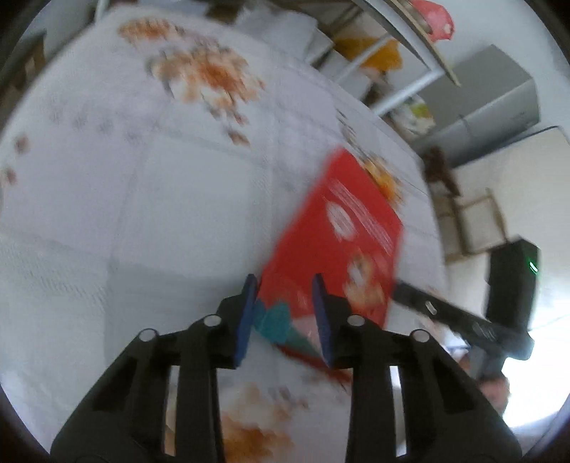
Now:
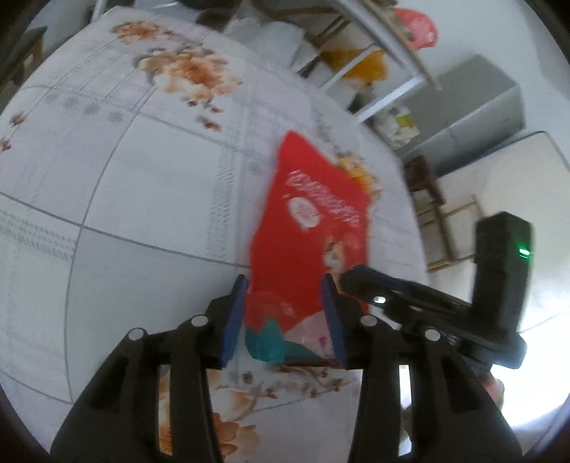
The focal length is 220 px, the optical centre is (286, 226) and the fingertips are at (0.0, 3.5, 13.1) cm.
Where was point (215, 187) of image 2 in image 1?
[248, 207]
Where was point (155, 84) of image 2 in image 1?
[173, 93]
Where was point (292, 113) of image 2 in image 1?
[317, 116]
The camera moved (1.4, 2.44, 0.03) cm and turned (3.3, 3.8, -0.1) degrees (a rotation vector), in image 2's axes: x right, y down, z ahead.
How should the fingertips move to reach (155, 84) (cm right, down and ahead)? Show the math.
In image 1: (173, 93)
Lens distortion: too large to triangulate
Depth ≈ 14.2 cm
Right of the camera ≈ -11.9 cm
Down from the camera ≈ -13.0 cm
Offset = (right, down, depth) − fingertips = (-11.9, -13.0, 14.2) − (0.0, 3.5, 13.1) = (-11.9, -16.5, 1.1) cm
Between the fingers? no
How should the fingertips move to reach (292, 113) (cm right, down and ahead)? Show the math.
In image 1: (317, 116)
Lens distortion: too large to triangulate
Depth ≈ 26.0 cm
Right of the camera ≈ 0.8 cm
Down from the camera ≈ -14.9 cm
Offset = (right, down, depth) − fingertips = (0.8, -14.9, 26.0) − (0.0, 3.5, 13.1) = (0.8, -18.4, 12.9) cm
Between the fingers? no
